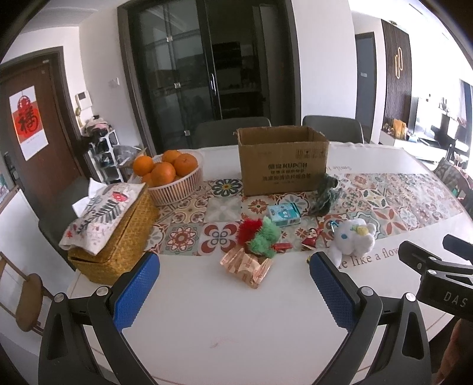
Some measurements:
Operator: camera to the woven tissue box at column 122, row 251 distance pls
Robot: approximately 30.8 cm
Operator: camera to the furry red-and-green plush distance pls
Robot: approximately 32.5 cm
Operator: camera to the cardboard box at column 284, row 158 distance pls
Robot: approximately 42.8 cm
